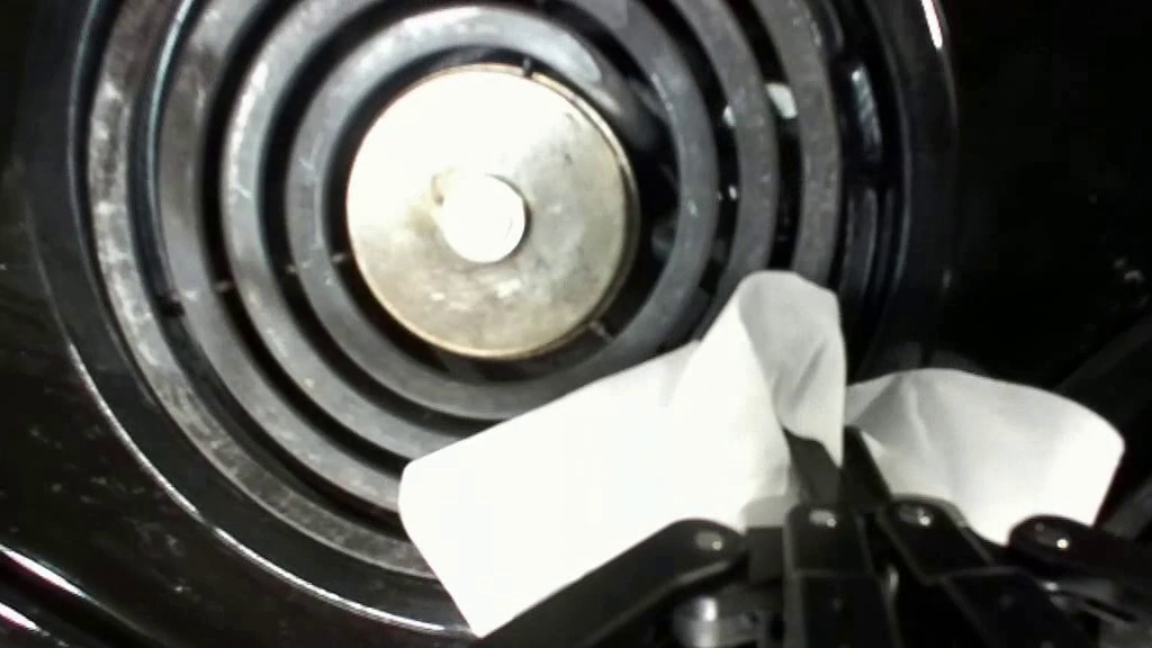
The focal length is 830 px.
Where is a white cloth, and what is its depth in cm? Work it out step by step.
Position in the image: (629, 483)
Edge pixels: (400, 493), (1013, 383)
Span in the image = sqrt((1013 - 400)^2 + (493 - 383)^2) = 623 px
Actual span: about 12.8 cm
Depth = focal length * actual span / span in the image = 830 * 12.8 / 623 = 17.1 cm
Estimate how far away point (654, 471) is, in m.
0.17
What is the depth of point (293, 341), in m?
0.16
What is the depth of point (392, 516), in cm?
17.4
